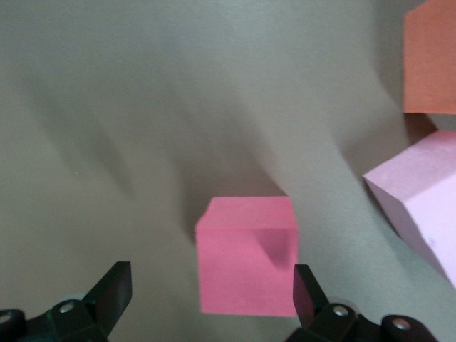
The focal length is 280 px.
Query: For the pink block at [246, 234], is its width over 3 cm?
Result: yes
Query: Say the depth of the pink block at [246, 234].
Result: 6.4 in
